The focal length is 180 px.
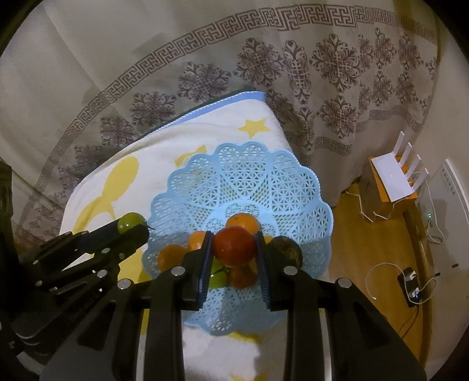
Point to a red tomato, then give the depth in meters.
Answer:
(234,247), 0.104 meters

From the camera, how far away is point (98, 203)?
39.1 cm

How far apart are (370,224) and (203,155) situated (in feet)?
3.01

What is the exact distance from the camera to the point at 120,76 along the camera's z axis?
306 millimetres

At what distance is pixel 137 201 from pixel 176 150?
0.13 meters

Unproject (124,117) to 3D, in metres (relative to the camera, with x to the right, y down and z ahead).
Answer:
(-0.310, -0.217, 0.423)

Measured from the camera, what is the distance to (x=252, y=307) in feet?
0.51

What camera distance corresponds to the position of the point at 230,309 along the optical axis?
16.0 centimetres

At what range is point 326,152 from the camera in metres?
0.53

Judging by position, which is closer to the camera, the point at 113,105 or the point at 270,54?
the point at 270,54

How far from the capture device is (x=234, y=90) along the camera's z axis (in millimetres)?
411

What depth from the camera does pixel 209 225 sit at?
0.24 meters

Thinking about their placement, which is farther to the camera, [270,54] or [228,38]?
[270,54]

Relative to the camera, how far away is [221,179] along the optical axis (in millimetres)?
246

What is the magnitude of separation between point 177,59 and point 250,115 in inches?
8.95

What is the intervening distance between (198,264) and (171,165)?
0.27 meters

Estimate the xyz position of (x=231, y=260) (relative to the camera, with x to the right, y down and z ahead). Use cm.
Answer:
(-0.1, 4.2, 10.4)

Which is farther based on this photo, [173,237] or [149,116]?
[149,116]
